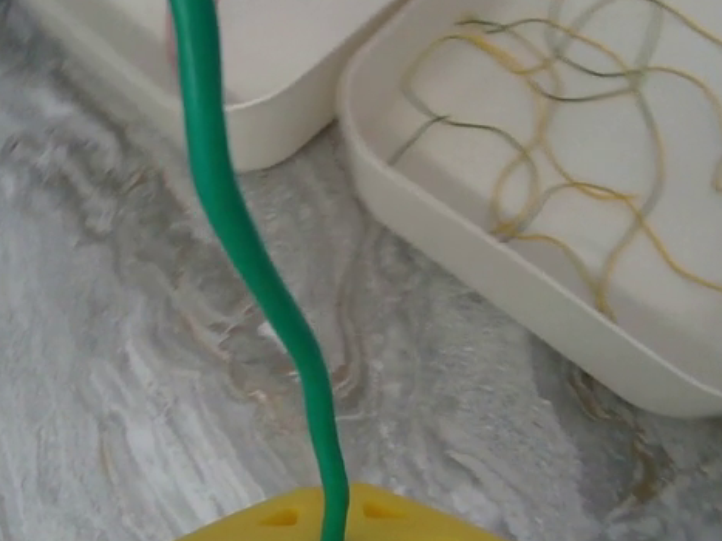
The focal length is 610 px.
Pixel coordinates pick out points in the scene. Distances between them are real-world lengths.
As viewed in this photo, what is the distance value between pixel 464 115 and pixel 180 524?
0.934 ft

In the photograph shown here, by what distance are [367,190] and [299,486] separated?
15.5cm

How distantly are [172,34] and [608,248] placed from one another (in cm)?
31.3

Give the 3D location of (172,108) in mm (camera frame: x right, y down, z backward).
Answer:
(-96, -82, -302)

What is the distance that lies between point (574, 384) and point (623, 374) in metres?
0.041

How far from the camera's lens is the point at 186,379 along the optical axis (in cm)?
31.7

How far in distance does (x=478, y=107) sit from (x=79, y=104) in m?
0.260

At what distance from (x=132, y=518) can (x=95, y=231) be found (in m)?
0.167

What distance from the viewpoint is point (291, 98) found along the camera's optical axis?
0.308m

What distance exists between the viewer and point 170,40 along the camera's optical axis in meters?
0.407

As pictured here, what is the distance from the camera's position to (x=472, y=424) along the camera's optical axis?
1.017ft

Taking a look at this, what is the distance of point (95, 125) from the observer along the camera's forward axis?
0.384m

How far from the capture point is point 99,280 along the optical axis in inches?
13.39

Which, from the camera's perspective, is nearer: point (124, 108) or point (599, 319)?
point (599, 319)

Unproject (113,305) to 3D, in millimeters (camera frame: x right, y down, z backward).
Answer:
(-141, 20, -334)

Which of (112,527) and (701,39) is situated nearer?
(112,527)

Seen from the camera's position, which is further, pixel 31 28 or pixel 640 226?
pixel 31 28

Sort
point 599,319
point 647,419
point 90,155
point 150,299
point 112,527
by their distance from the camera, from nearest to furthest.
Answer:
point 599,319, point 112,527, point 647,419, point 150,299, point 90,155

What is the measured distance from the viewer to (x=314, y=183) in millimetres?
367

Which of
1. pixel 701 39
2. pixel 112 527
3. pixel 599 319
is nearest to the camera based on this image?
pixel 599 319

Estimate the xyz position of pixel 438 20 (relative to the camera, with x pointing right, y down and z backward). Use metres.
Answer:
(0.044, -0.143, -0.352)

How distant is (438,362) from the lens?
0.323 metres

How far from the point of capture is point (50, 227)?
1.160 feet
